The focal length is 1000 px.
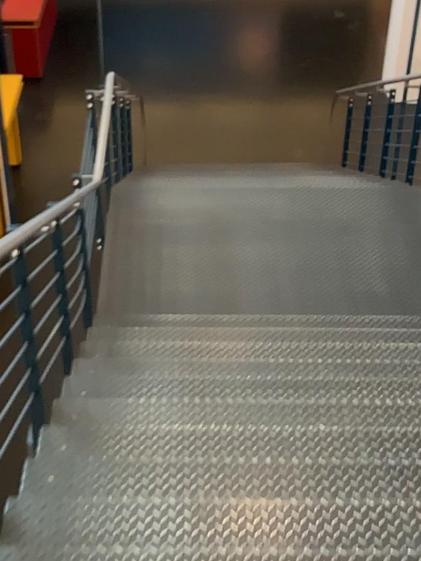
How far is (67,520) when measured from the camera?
2.90 metres

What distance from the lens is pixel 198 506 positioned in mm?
3005

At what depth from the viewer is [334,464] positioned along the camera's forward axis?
335 centimetres

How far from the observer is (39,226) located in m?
4.00

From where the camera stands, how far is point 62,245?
457cm

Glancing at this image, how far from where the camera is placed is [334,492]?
312 centimetres

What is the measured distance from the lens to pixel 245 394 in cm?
416

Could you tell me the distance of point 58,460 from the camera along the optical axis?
3397mm
